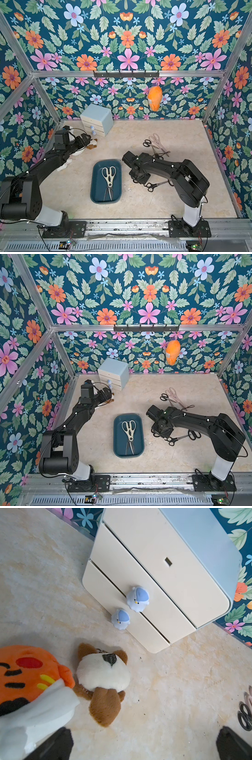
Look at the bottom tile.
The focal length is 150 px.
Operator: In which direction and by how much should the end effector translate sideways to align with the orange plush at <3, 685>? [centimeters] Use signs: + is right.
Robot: -12.2
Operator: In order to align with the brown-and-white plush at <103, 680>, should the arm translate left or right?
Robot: left
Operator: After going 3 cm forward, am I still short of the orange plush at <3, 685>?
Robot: yes
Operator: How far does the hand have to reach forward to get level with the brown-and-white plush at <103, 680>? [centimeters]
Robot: 9.7
